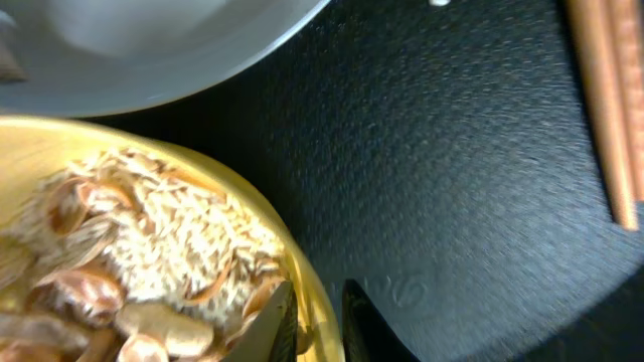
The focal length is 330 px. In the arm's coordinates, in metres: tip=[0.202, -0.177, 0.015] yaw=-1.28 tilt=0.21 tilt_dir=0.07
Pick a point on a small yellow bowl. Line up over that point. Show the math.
Small yellow bowl: at (43, 142)
Going straight down, the gripper lands at: (319, 296)
Offset right in the picture ≈ -0.076 m
Offset up in the picture ≈ 0.044 m
Picture right, in the arm's axes = (cos(yaw), sin(yaw)) = (cos(-1.28), sin(-1.28)) = (0.287, -0.958)
Picture up, in the arm's axes = (-sin(yaw), cos(yaw)) = (0.958, 0.287)
Move = offset right × picture right + offset up × picture up = -0.076 × (0.287, -0.958) + 0.044 × (0.958, 0.287) = (0.020, 0.085) m
New position = tip + move = (0.202, -0.177) + (0.020, 0.085) = (0.222, -0.092) m
Length of the move = √(0.020² + 0.085²) = 0.087 m
Lined up already (within 0.02 m)? 0.087 ≥ 0.02, so no
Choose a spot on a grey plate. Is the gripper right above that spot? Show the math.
Grey plate: at (84, 83)
Going straight down, the gripper lands at: (319, 296)
Offset right in the picture ≈ -0.065 m
Offset up in the picture ≈ 0.059 m
Picture right, in the arm's axes = (cos(yaw), sin(yaw)) = (cos(-1.28), sin(-1.28)) = (0.287, -0.958)
Picture up, in the arm's axes = (-sin(yaw), cos(yaw)) = (0.958, 0.287)
Move = offset right × picture right + offset up × picture up = -0.065 × (0.287, -0.958) + 0.059 × (0.958, 0.287) = (0.038, 0.079) m
New position = tip + move = (0.202, -0.177) + (0.038, 0.079) = (0.240, -0.098) m
Length of the move = √(0.038² + 0.079²) = 0.088 m
Lined up (within 0.02 m)? 0.088 ≥ 0.02, so no
